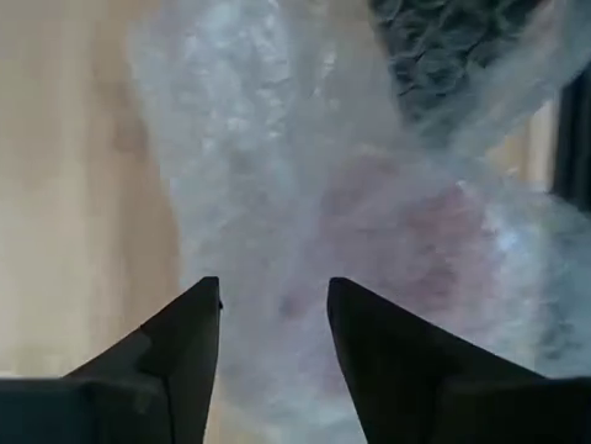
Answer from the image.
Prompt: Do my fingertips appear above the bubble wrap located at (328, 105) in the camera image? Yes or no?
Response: No.

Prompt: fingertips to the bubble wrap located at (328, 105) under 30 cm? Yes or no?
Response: Yes.

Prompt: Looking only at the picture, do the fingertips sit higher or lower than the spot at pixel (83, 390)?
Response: Higher.

